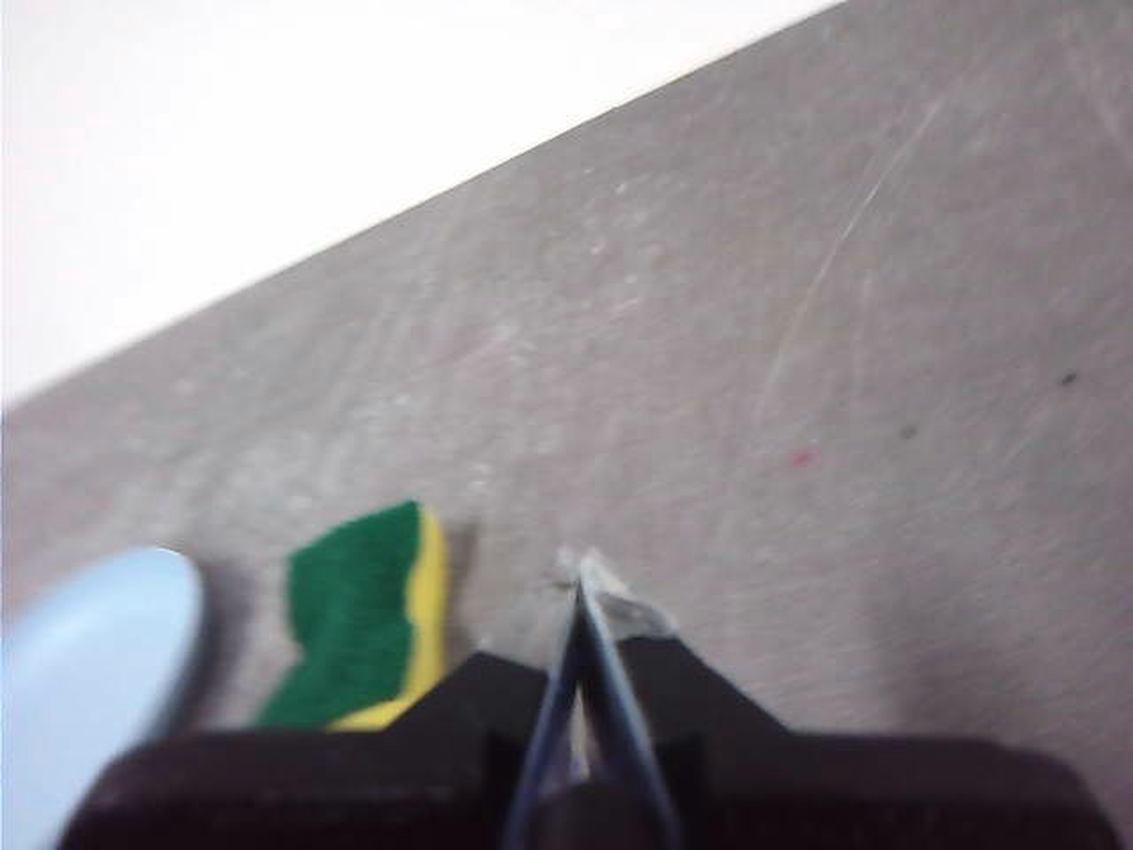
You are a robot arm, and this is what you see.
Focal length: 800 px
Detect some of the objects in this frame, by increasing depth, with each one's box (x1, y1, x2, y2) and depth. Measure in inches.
green and yellow sponge: [257, 501, 448, 730], 11.7 in
light blue plate: [2, 549, 204, 850], 16.0 in

